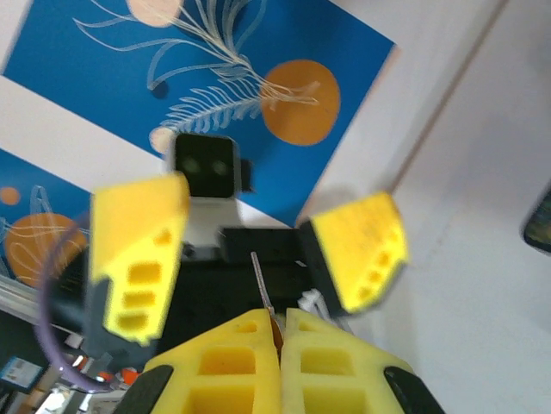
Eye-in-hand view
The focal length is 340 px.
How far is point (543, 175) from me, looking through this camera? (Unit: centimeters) 35.6
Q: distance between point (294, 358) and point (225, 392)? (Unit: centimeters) 1.5
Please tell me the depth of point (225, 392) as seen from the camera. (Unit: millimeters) 60
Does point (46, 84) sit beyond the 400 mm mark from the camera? yes
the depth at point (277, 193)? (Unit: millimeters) 691
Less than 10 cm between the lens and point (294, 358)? yes
